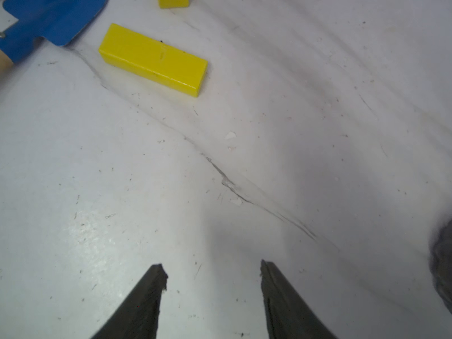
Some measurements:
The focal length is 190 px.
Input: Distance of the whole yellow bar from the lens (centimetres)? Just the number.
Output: 16.9
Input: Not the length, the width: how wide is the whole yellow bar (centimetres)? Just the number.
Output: 3.5
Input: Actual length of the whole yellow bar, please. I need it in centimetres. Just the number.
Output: 9.4
